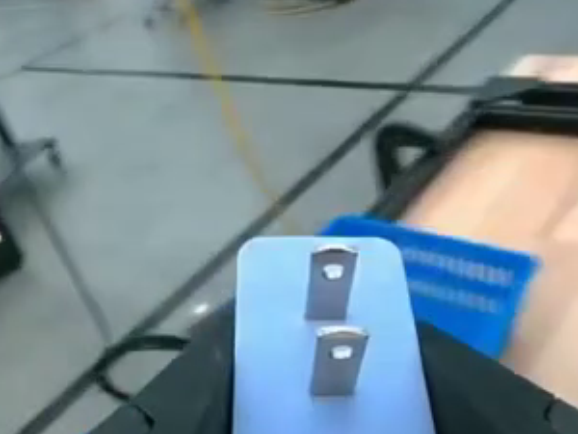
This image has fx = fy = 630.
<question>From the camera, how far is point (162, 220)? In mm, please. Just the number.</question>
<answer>2383</answer>
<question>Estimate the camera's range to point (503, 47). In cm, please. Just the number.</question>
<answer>293.3</answer>
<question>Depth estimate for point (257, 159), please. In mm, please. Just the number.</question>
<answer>2620</answer>
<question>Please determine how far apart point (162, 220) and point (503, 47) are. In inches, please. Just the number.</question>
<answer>69.2</answer>
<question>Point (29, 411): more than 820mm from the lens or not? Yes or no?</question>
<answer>Yes.</answer>
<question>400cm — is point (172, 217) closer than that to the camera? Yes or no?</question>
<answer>Yes.</answer>
